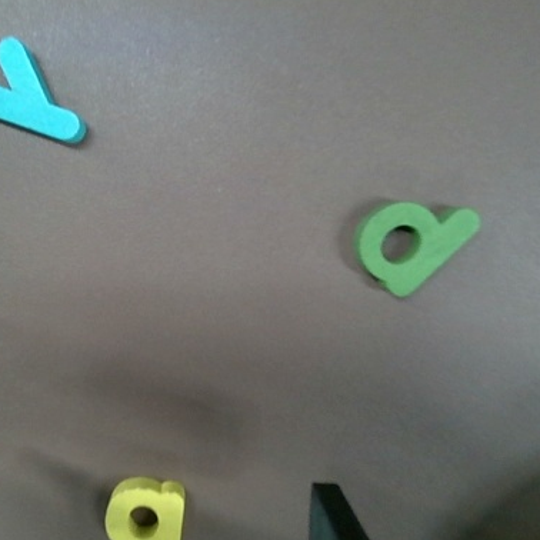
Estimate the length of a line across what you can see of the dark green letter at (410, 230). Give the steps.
Real size ≈ 2.4 cm
Edges: (386, 204), (442, 264)
Apparent size = √((442 - 386)² + (264 - 204)²) = 82 px
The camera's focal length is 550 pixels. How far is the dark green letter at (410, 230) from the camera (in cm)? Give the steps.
Distance from the camera = focal length × real size / apparent size = 550 × 2.4 / 82 = 16.1 cm
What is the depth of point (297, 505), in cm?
18.2
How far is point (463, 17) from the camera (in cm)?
15.5
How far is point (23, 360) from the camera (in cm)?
17.8
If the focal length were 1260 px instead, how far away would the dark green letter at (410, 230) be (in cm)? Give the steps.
Distance from the camera = focal length × real size / apparent size = 1260 × 2.4 / 82 = 36.9 cm
